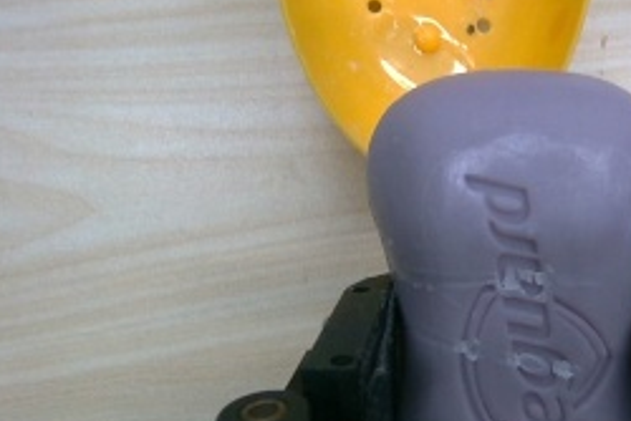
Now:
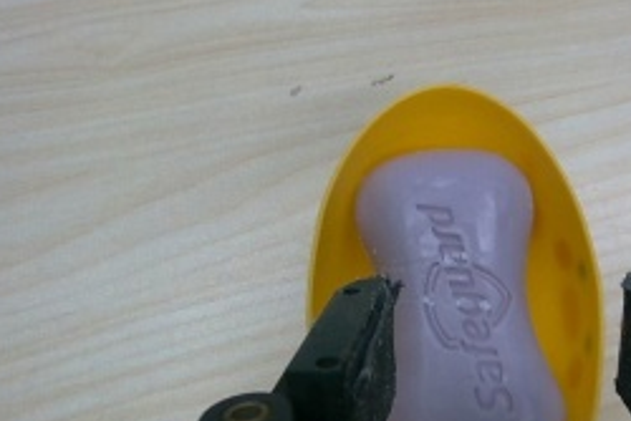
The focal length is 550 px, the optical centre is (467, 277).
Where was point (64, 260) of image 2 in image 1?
out of view
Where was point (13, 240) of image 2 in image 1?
out of view
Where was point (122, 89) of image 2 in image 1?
out of view
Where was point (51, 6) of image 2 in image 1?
out of view
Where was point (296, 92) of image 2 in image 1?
out of view
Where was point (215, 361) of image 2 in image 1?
out of view
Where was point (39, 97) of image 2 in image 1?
out of view
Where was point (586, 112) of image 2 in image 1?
out of view
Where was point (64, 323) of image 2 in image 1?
out of view
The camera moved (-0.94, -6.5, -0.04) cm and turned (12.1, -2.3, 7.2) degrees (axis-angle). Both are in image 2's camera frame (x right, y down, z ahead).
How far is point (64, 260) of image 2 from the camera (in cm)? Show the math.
In image 1: out of view, so can't triangulate
Depth ≈ 18.5 cm
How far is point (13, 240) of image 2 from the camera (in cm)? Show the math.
In image 1: out of view, so can't triangulate
Depth ≈ 18.5 cm
